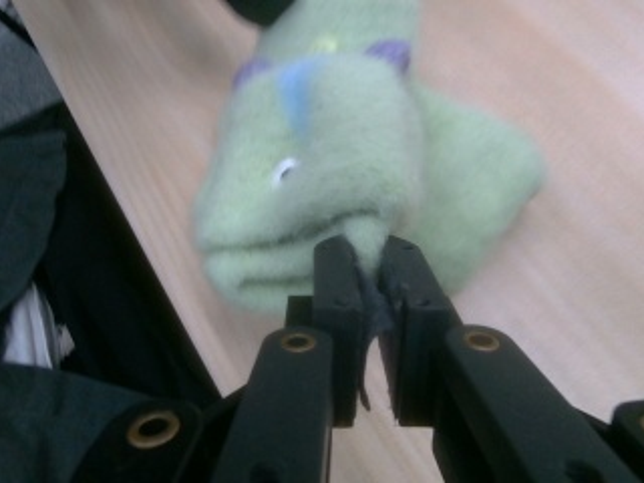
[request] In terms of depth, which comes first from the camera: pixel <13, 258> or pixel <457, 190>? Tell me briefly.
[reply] Pixel <457, 190>, I think.
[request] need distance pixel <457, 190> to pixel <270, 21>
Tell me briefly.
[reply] Approximately 8.4 centimetres.
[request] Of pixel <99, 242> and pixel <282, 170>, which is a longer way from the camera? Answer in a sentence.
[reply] That would be pixel <99, 242>.
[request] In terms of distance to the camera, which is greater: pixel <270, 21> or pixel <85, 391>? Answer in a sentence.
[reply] I think pixel <85, 391>.
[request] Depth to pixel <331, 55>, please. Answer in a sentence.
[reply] Its depth is about 11.0 centimetres.
